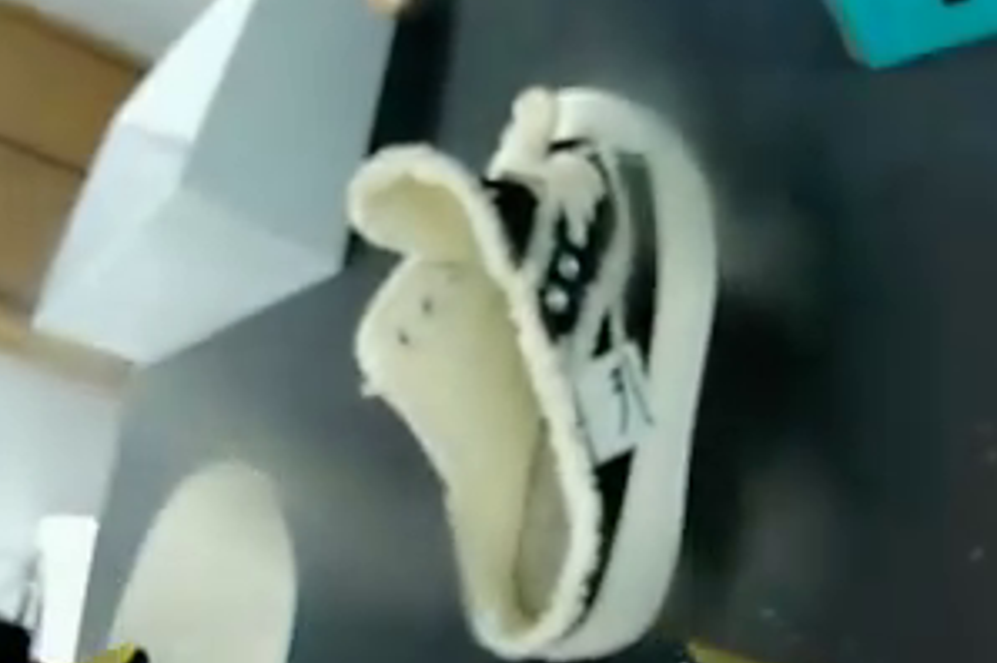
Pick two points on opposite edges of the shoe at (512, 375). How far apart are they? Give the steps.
Real size: about 13.5 cm
Edge pixels: (367, 382), (701, 367)
Size in pixels = sqrt((701 - 367)^2 + (382 - 367)^2) = 334 px
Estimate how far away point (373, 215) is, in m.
0.26
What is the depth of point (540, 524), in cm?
30.5
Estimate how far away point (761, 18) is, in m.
0.29
